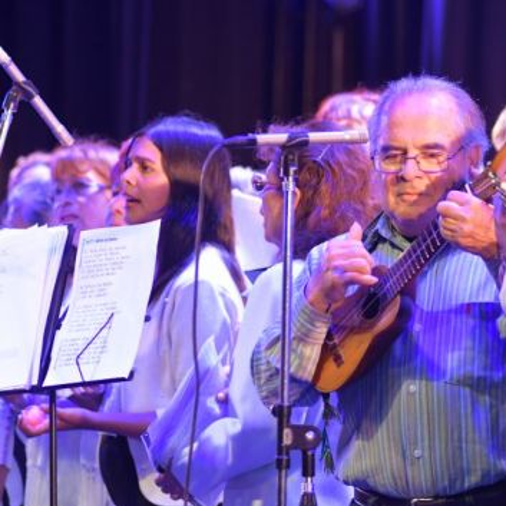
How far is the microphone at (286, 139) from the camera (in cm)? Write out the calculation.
Edge pixels: (222, 142), (368, 136)
Actual size across the line of sight ≈ 29.1 cm
Size in pixels = √((368 − 222)² + (142 − 136)²) = 146 px
Focal length ≈ 2470 px
Distance = focal length × actual size / size in pixels = 2470 × 29.1 / 146 = 492.3 cm
